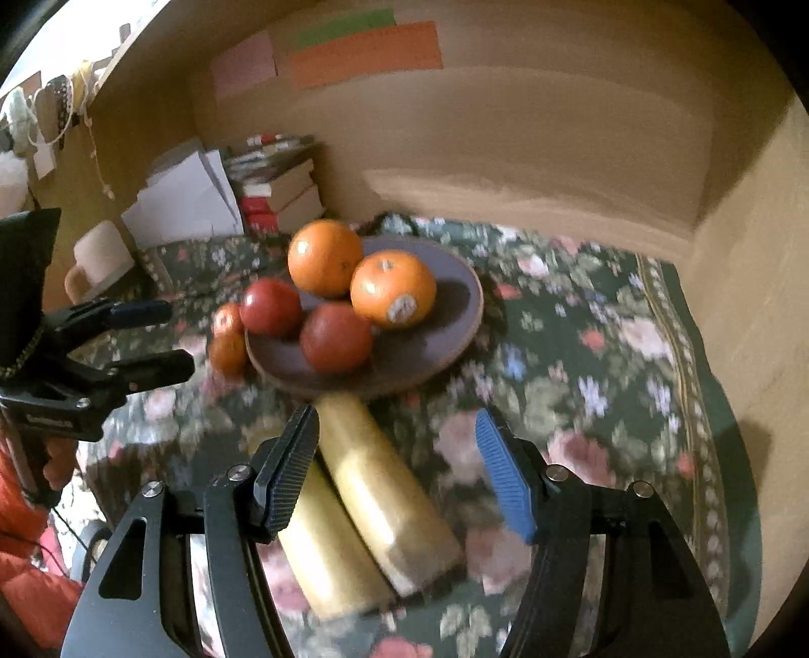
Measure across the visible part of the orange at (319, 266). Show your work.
Real span ≈ 6.3 cm
Edge pixels: (308, 292), (338, 222)
Span in pixels = √((338 - 308)² + (292 - 222)²) = 76 px
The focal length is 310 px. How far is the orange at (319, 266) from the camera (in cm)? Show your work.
Depth = focal length · real span / span in pixels = 310 · 6.3 / 76 = 25.7 cm
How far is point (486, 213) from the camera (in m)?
0.35
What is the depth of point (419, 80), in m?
0.27
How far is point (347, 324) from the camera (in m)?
0.19
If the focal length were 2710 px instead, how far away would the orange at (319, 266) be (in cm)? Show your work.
Depth = focal length · real span / span in pixels = 2710 · 6.3 / 76 = 224.6 cm
